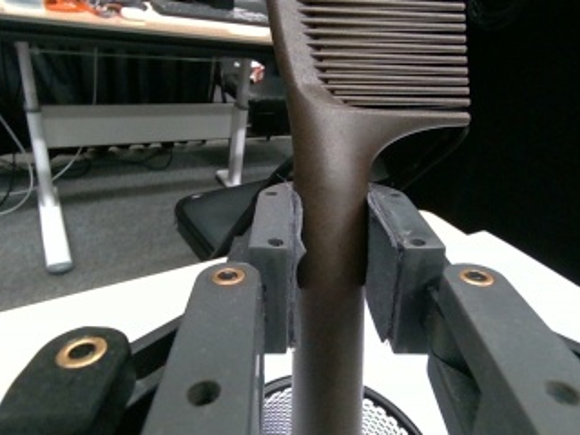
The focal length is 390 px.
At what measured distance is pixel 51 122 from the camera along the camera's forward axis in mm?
1353

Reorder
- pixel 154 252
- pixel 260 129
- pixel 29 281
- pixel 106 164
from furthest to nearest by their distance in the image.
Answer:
pixel 260 129
pixel 106 164
pixel 154 252
pixel 29 281

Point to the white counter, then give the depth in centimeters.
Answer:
[29, 309], 32.9 centimeters

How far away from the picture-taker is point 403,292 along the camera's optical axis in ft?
0.262

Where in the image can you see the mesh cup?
(372,410)

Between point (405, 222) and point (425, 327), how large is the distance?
2.3 centimetres

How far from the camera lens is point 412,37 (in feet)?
0.338

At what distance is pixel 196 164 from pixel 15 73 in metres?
0.818

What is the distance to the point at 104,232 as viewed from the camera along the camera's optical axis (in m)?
1.433

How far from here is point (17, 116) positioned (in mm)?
1485

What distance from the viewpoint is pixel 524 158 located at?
1.011 meters

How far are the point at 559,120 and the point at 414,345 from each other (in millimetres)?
1080

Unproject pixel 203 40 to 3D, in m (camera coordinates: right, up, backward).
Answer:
(-0.198, 0.408, -0.913)

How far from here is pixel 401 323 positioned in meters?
0.082

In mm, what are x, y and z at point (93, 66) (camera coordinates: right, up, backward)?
(-773, 596, -1567)

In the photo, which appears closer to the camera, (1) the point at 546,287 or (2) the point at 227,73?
(1) the point at 546,287

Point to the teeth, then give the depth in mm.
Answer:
[390, 55], 103 mm

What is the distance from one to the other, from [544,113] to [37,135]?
150.4 centimetres

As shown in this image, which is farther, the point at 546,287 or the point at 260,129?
the point at 260,129

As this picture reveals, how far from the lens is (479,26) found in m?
1.126
